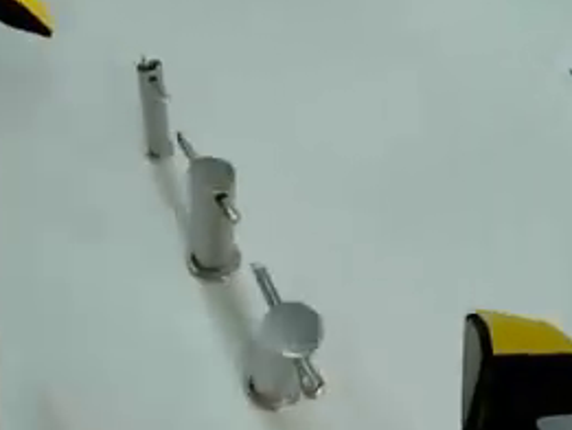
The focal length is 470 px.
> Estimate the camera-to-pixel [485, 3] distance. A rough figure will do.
Pixel [485, 3] has a depth from the camera of 0.45 m.
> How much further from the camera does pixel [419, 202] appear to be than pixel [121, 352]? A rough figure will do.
Taking pixel [121, 352] as the reference, pixel [419, 202] is farther away by 0.07 m.
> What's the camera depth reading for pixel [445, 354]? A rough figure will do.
Measured from the camera, pixel [445, 354] is 0.21 m away.
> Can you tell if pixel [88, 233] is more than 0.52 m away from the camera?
no
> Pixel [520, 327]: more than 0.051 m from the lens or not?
yes
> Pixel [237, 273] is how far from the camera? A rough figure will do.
From the lens, pixel [237, 273] is about 0.23 m away.
